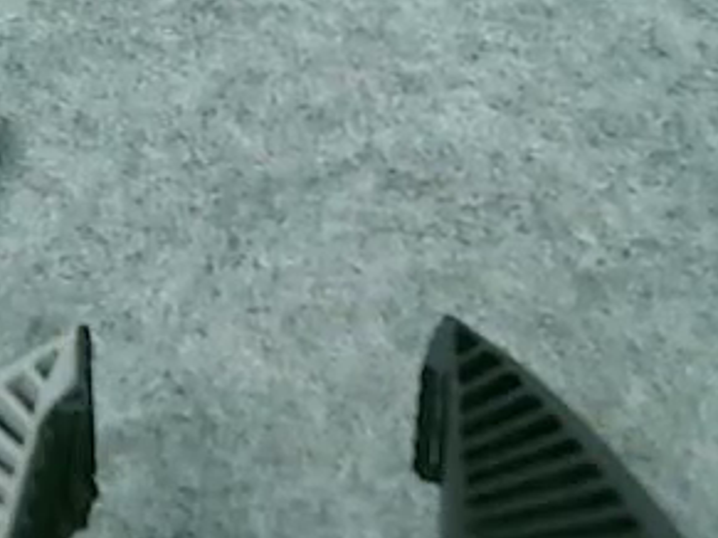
The image puts pixel <472, 164> at a depth of 0.211 m.
When pixel <99, 517> and pixel <220, 16> are compared by distance to the camera, the closer is pixel <99, 517>.
Between pixel <534, 107> and pixel <23, 149>, the more distant from the lens is pixel <534, 107>.
From where the picture was taken, pixel <662, 151> is about 0.226 m away.
The camera's distance to pixel <536, 280> comes out to 0.204 m.
